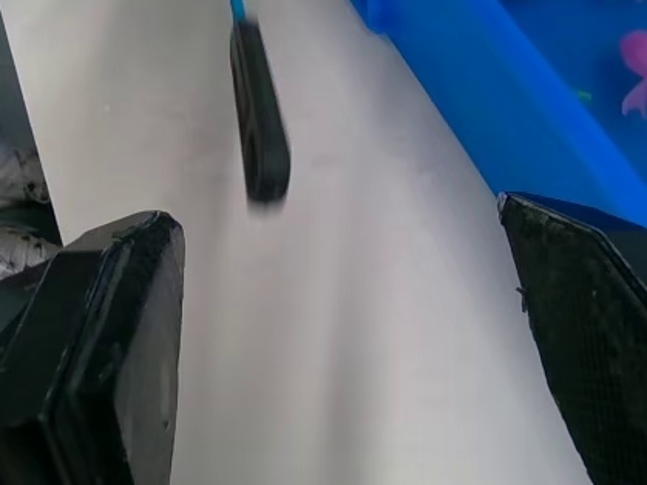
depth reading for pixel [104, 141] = 27 centimeters.
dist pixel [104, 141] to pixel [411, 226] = 15 centimeters.
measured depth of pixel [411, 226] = 24 centimeters.
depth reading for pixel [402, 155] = 26 centimeters.
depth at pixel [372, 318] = 23 centimeters.
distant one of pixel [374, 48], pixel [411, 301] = Pixel [374, 48].
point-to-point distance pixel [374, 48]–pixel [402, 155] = 6 centimeters.
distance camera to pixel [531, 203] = 10 centimeters.
